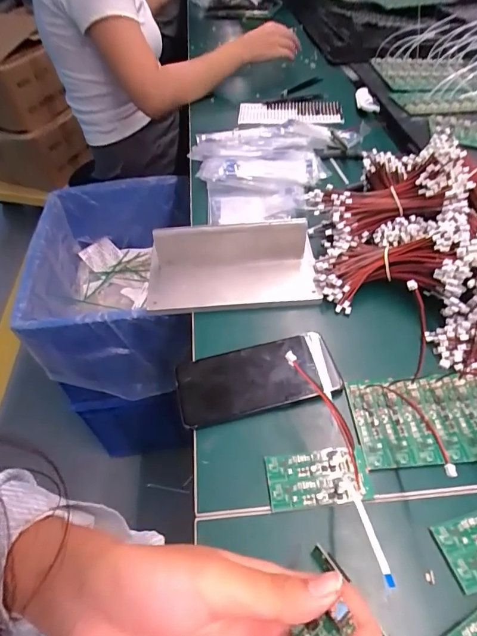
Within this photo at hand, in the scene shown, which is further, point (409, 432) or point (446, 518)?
point (409, 432)

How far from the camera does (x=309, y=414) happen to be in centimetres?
37.3

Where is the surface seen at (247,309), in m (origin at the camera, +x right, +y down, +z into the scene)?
(0.010, -0.009, 0.449)

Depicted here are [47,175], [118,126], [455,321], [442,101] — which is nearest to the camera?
[455,321]

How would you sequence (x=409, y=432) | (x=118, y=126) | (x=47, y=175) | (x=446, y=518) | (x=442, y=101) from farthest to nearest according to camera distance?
(x=47, y=175)
(x=118, y=126)
(x=442, y=101)
(x=409, y=432)
(x=446, y=518)

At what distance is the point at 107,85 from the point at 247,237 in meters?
0.574

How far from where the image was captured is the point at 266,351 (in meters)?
0.406

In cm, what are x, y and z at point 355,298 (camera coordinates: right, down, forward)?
(12.9, -2.1, 44.2)

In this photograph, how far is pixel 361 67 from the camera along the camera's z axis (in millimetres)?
822

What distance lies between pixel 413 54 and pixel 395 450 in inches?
31.56

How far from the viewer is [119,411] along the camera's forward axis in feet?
2.812

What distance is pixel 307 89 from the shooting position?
0.773 metres

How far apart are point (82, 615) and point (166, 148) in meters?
0.981

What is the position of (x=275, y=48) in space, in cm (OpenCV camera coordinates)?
(7.2, -53.0, 78.7)

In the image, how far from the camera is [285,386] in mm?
379

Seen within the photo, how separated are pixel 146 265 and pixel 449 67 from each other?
718 mm

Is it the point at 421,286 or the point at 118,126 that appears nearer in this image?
the point at 421,286

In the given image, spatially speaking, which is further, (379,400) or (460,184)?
(460,184)

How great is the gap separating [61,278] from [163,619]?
0.767 metres

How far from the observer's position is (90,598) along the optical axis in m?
0.171

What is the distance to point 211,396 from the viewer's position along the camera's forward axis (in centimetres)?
37.8

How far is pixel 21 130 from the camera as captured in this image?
1280 millimetres

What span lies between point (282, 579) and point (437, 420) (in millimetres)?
249
